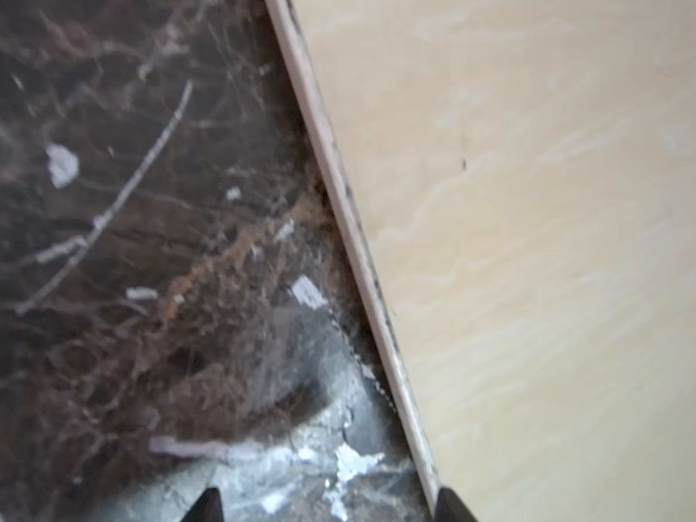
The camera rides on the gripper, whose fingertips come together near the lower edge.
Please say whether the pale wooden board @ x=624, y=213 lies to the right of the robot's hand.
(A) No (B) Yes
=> B
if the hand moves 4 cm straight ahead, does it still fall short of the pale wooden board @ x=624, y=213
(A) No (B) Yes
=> B
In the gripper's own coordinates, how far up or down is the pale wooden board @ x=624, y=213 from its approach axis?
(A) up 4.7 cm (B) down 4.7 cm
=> A
